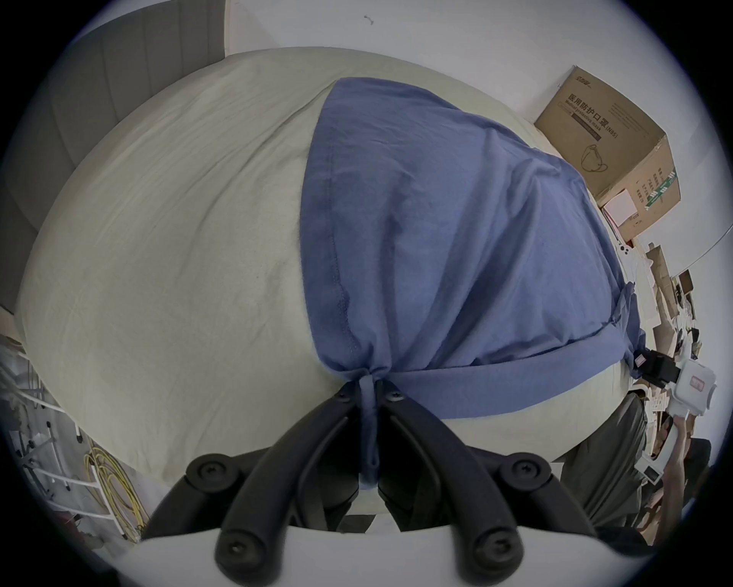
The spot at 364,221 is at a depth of 0.134 meters.
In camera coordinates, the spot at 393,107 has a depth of 0.210 meters.
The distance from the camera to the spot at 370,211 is 0.137 meters.
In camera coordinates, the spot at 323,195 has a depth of 0.136 meters.
